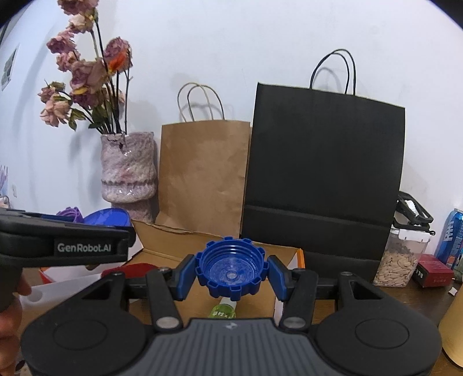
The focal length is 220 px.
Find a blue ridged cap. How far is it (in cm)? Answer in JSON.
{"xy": [231, 267], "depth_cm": 14.1}
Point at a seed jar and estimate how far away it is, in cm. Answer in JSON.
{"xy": [402, 260], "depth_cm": 29.6}
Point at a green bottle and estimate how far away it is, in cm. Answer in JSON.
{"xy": [224, 309], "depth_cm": 24.5}
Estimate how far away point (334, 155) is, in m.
0.289
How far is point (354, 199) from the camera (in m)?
0.292
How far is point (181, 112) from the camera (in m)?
0.444
